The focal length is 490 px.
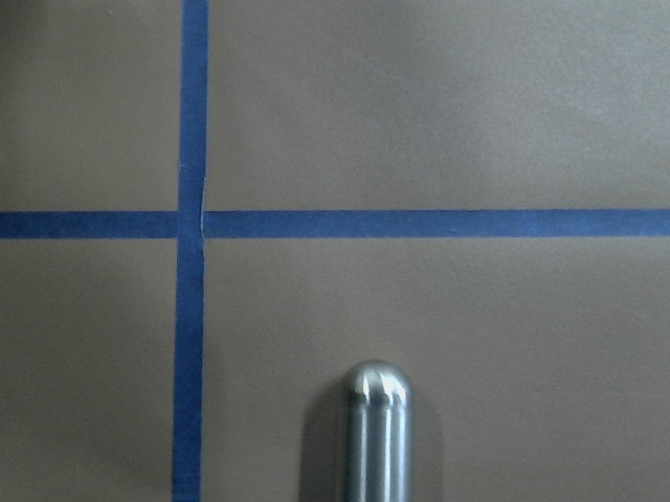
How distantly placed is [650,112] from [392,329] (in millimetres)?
121

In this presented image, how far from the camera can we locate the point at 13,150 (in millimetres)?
173

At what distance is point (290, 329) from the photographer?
167 millimetres

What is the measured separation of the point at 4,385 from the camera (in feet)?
0.545

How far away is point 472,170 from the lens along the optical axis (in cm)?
17.2

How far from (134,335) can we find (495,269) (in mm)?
127

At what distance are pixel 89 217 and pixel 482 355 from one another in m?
0.145

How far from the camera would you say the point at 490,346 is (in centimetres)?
16.7

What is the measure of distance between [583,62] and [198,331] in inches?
6.57

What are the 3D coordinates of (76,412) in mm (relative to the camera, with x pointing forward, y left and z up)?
(165, 88, -54)

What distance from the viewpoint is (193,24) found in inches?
6.96

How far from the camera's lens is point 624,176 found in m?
0.171

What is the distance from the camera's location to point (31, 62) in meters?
0.176

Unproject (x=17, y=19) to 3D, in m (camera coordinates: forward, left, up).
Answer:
(0.177, 0.117, 0.086)

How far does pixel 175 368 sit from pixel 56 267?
0.055 meters

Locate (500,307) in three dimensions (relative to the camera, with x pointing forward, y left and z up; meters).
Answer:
(0.168, -0.057, -0.019)

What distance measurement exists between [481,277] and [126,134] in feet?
0.443

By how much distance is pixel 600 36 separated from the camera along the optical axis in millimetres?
176
